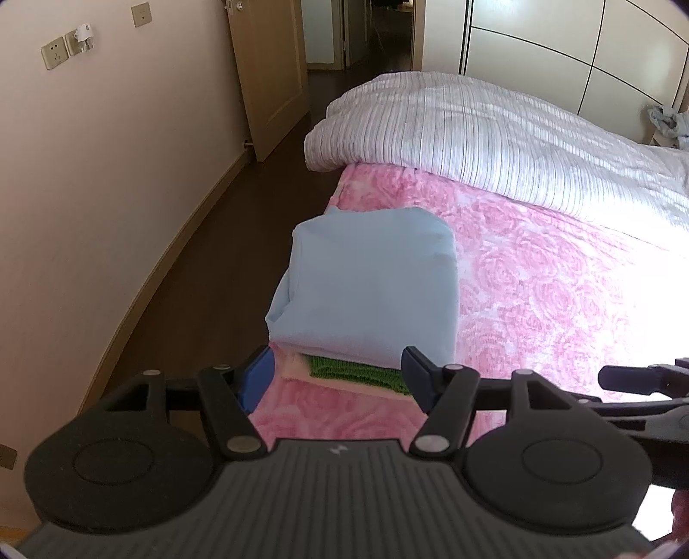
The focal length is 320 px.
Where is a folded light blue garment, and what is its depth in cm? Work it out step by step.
Pixel: (366, 284)
Edge pixels: (281, 278), (459, 292)
Span in pixels = √((459 − 281)² + (292 − 278)²) = 179 px
Physical span ≈ 24.3 cm
Distance = focal length × physical span ÷ span in pixels = 320 × 24.3 ÷ 179 = 43.4 cm
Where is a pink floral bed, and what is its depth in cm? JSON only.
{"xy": [560, 301], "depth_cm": 54.4}
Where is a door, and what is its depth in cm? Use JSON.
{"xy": [267, 73], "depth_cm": 146.4}
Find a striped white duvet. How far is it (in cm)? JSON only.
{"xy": [495, 129], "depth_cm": 69.9}
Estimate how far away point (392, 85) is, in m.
0.877
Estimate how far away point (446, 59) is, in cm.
157.7
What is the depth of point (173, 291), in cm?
121.0
